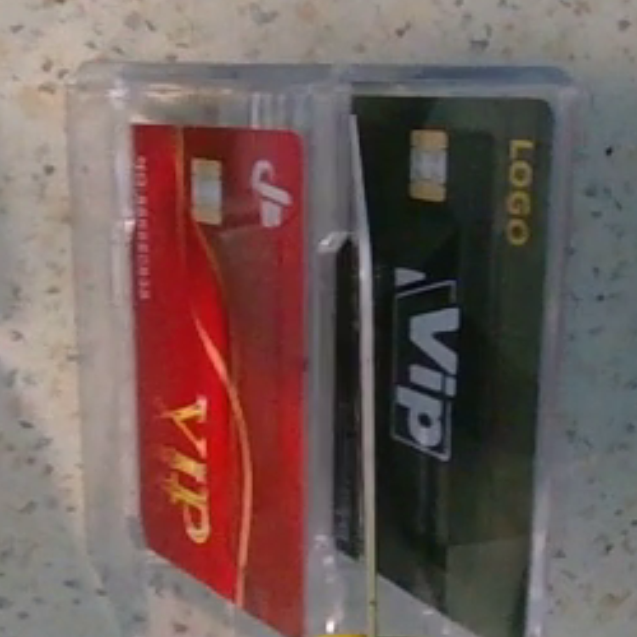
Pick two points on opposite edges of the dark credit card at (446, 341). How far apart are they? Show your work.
Actual span ≈ 8.4 cm
Endpoints: (440, 616), (452, 96)
Apparent span = √((452 - 440)² + (616 - 96)²) = 520 px
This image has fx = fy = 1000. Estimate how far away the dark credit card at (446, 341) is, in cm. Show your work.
Depth = focal length × actual span / apparent span = 1000 × 8.4 / 520 = 16.2 cm
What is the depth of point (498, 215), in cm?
14.6
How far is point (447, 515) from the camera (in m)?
0.16
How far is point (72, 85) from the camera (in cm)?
19.1
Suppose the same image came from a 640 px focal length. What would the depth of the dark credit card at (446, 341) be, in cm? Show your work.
Depth = focal length × actual span / apparent span = 640 × 8.4 / 520 = 10.3 cm
